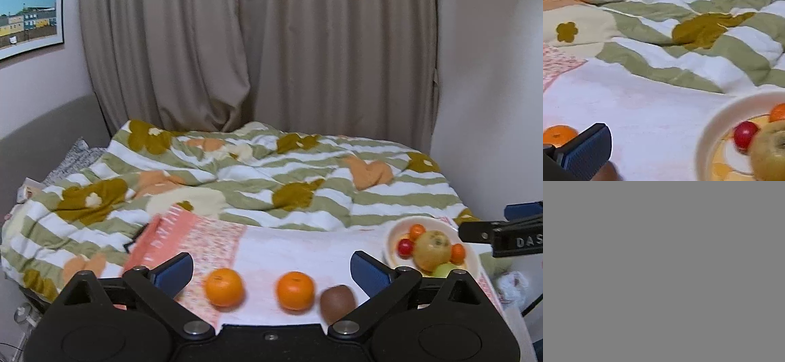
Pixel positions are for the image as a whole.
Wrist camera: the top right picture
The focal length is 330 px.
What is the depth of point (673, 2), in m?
0.95
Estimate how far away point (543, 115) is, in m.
0.41
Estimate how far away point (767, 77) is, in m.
0.73
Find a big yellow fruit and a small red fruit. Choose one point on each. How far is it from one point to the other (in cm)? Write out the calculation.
Big yellow fruit: pixel (784, 152), depth ≈ 29.1 cm
Small red fruit: pixel (744, 133), depth ≈ 34.9 cm
Gap in the image plane ≈ 3.2 cm
Depth gap = 34.9 - 29.1 = 5.8 cm
Straight-line distance = sqrt(gap in the image plane^2 + depth gap^2) = sqrt(3.2^2 + 5.8^2) = 6.6 cm
